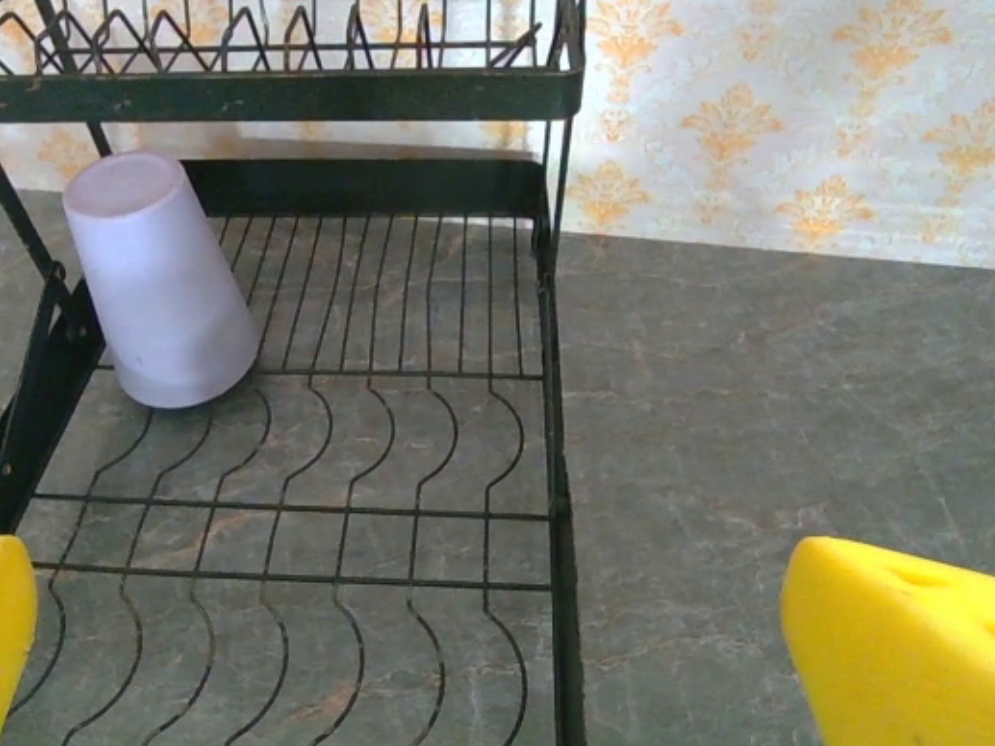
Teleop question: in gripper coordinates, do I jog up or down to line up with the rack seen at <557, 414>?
Move the gripper down.
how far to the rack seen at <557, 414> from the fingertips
28.3 centimetres from the fingertips.
